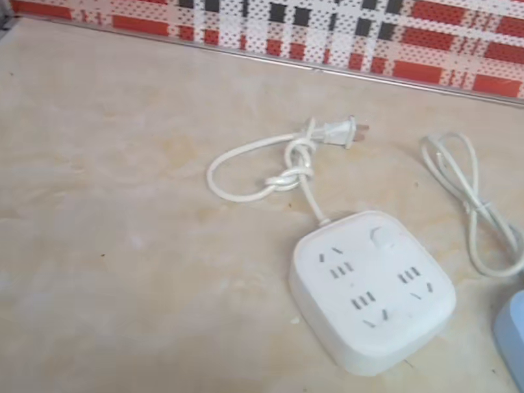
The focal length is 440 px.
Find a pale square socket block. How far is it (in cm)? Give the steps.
Position in the image: (370, 287)
Edges: (326, 225), (414, 352)
Apparent span = √((414 − 326)² + (352 − 225)²) = 155 px
Actual span ≈ 10.0 cm
Depth = focal length × actual span ÷ apparent span = 440 × 10.0 ÷ 155 = 28.4 cm
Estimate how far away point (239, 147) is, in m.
0.399
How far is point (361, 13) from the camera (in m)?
0.547
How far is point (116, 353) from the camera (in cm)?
26.8
